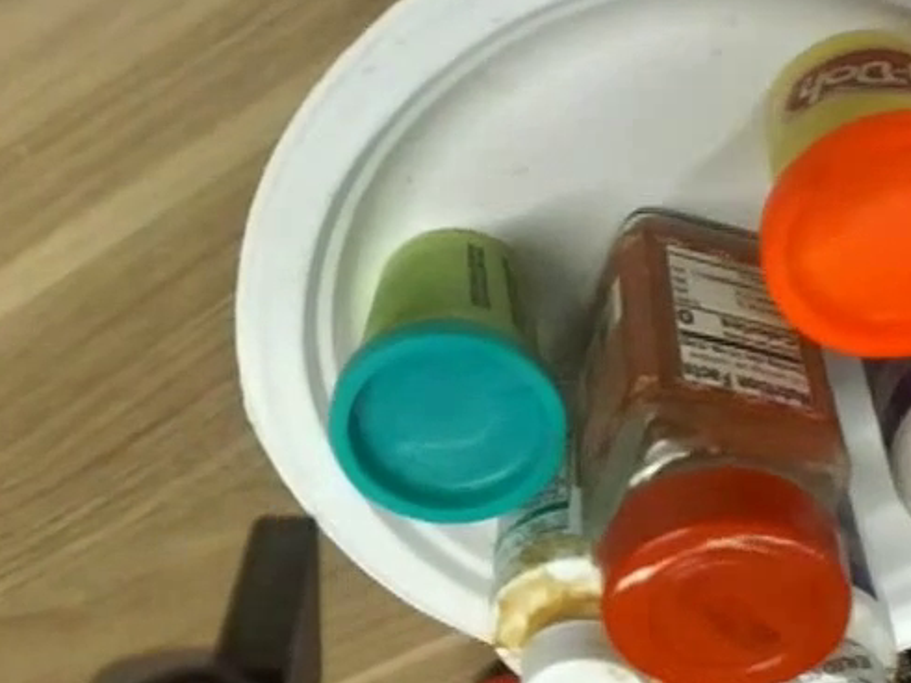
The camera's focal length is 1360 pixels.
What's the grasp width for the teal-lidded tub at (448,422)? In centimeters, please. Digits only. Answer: 4.6
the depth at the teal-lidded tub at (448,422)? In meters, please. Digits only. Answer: 0.292
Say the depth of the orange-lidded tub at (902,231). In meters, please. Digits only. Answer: 0.253
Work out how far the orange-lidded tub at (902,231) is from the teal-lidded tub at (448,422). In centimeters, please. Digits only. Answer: 10.0
